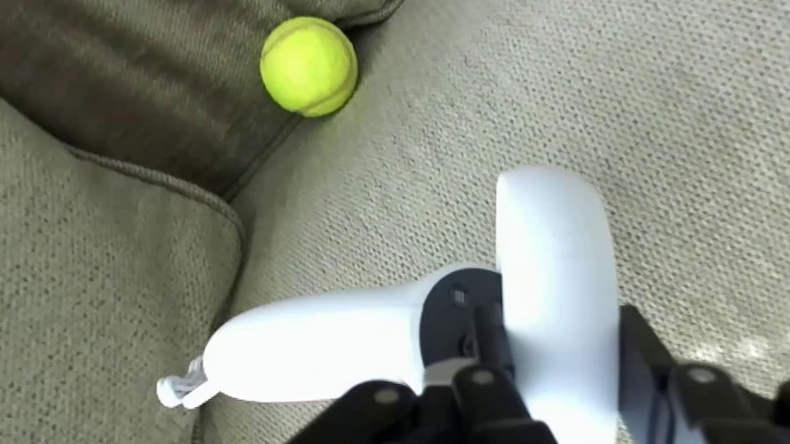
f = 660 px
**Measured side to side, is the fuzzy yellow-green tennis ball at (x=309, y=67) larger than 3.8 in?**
no

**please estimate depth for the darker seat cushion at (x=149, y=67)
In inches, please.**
16.5 in

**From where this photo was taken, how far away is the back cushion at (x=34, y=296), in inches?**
11.3 in

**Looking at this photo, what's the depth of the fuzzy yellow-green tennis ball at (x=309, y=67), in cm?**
41.0 cm

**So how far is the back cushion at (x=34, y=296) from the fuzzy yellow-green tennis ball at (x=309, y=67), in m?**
0.207 m

